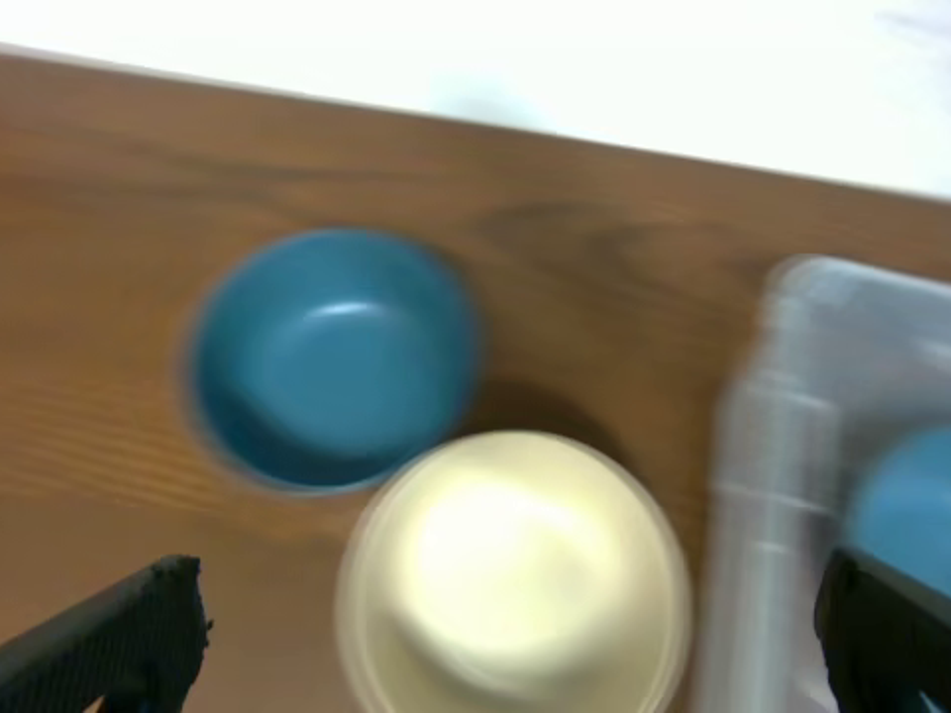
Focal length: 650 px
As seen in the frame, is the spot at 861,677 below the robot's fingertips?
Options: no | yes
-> yes
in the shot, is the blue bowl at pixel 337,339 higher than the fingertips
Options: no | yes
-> yes
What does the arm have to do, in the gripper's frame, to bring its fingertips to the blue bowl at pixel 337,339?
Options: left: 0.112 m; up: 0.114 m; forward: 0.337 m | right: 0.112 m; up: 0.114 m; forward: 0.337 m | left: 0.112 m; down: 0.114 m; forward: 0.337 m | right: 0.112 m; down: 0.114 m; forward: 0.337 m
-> left: 0.112 m; down: 0.114 m; forward: 0.337 m
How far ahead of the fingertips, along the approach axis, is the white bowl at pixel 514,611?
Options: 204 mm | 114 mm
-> 204 mm
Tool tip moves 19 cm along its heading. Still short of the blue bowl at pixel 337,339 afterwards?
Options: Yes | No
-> Yes
